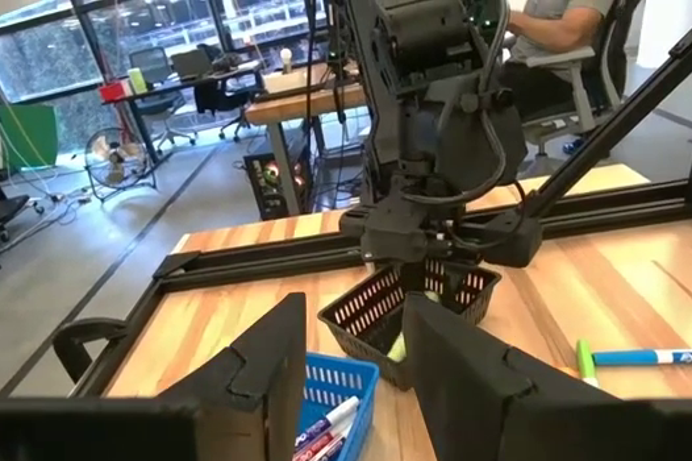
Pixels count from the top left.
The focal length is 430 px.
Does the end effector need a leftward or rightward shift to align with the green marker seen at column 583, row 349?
right
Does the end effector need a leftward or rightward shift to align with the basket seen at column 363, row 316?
right
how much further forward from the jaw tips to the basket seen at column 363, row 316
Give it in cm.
about 29.8 cm
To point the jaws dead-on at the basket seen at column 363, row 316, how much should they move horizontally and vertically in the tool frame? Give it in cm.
right by 3.6 cm, down by 17.4 cm
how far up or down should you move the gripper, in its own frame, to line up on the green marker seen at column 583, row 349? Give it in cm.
down by 16.3 cm
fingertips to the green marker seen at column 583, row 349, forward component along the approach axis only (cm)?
about 22.1 cm
